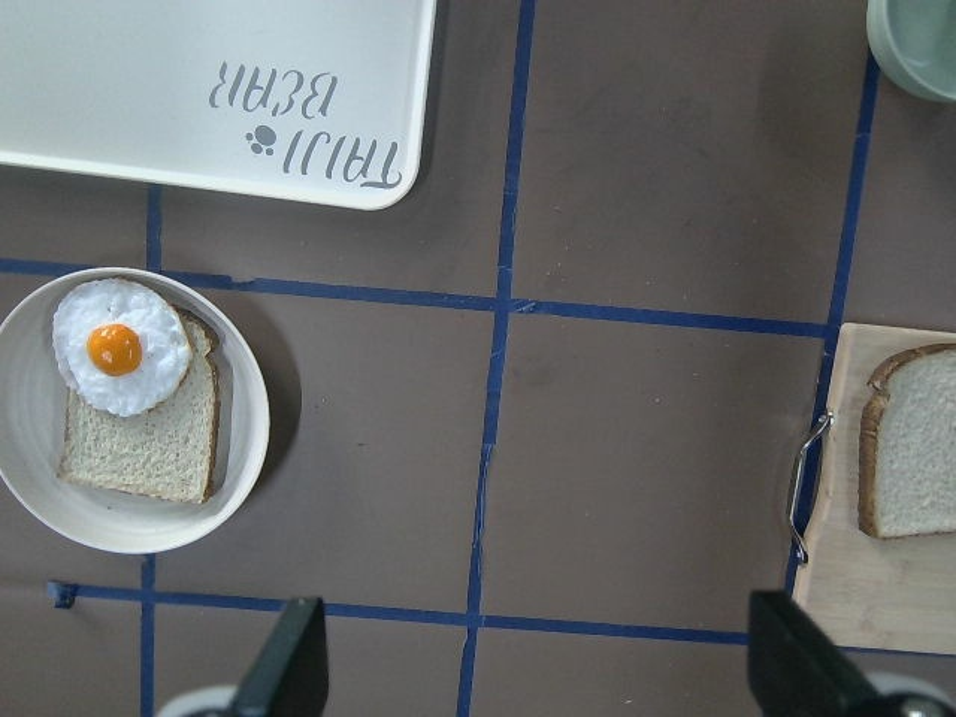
How far are the fingers' ends from the bread near (x=907, y=424)?
a) 410.6 centimeters
b) 90.7 centimeters
c) 193.0 centimeters
d) 42.6 centimeters
Answer:
d
